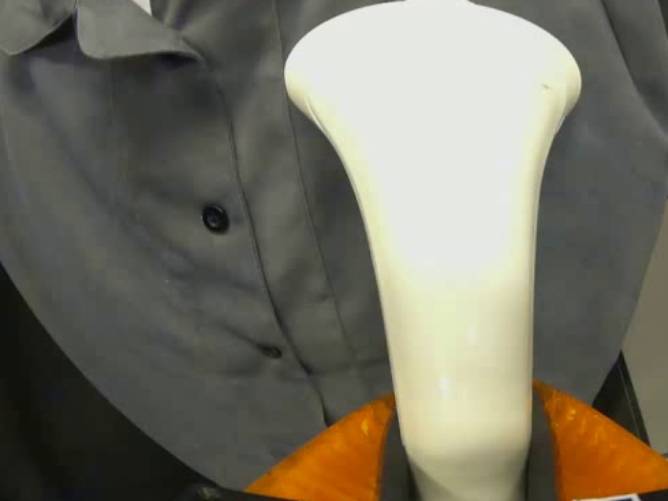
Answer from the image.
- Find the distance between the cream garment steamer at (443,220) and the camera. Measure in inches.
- It's about 4.0in away.
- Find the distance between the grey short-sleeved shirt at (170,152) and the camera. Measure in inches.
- It's about 8.6in away.
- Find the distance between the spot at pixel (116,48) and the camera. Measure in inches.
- It's about 6.7in away.
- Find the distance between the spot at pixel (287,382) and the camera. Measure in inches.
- It's about 11.6in away.
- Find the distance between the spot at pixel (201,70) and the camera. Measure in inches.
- It's about 7.6in away.
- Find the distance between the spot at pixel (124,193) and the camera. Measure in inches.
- It's about 9.3in away.
